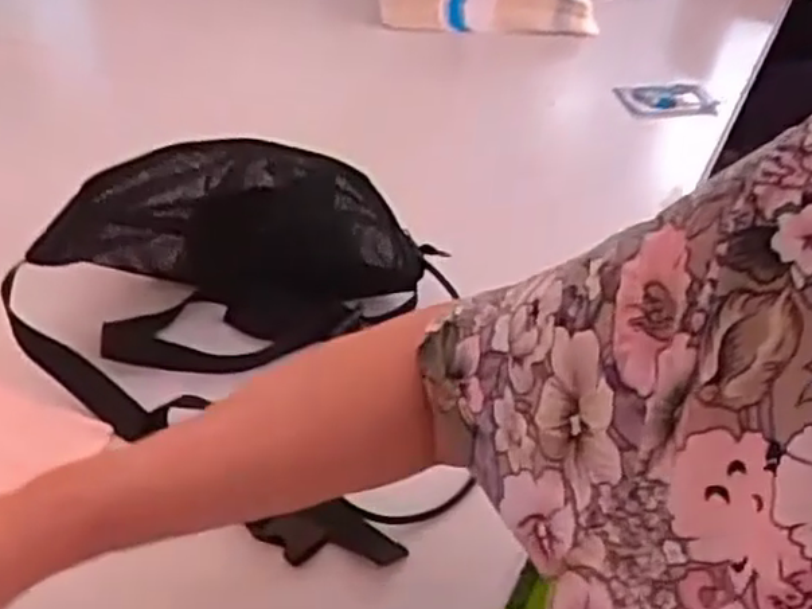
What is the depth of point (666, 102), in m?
0.977
